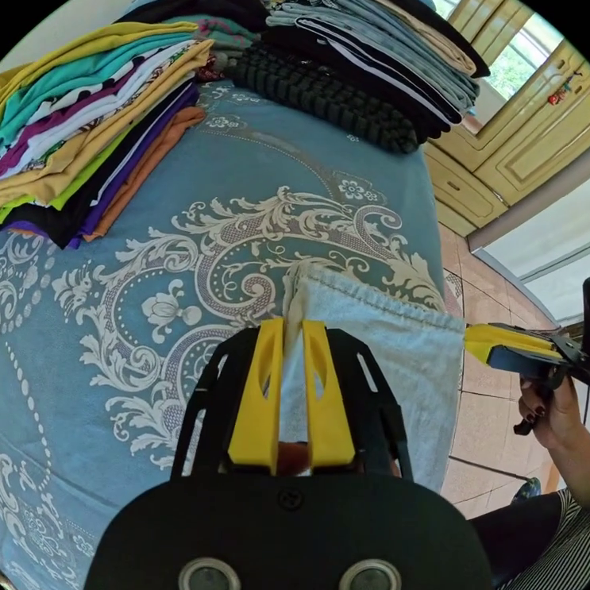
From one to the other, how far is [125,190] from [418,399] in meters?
0.525

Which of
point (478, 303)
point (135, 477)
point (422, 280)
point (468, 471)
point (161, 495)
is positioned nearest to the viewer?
point (161, 495)

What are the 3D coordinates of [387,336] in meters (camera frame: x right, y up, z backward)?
(0.122, -0.051, -0.278)

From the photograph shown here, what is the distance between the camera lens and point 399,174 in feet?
1.388

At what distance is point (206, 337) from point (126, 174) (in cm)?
27.4

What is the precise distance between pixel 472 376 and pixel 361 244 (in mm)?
1457

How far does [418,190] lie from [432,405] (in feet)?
1.366

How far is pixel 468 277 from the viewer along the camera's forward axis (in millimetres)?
1412

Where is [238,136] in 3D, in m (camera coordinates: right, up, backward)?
(-0.104, 0.309, -0.369)

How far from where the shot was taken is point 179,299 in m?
0.246

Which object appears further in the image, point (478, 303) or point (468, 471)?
point (478, 303)

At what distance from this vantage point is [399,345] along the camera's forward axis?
0.279 metres

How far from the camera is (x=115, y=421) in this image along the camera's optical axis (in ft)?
0.588

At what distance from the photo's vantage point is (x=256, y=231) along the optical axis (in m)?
0.298

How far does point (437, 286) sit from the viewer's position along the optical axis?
1.082 ft

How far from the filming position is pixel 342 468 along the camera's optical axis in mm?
54

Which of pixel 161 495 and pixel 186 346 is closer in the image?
pixel 161 495

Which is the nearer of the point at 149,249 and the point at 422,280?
the point at 149,249

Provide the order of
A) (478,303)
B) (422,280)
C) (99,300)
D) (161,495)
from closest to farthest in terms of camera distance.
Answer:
(161,495) → (99,300) → (422,280) → (478,303)

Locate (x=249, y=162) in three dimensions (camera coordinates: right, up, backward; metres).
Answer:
(-0.074, 0.227, -0.346)

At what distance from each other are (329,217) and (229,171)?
17.6 cm

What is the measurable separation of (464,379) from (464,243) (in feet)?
3.599

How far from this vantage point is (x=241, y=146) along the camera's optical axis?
35.9cm
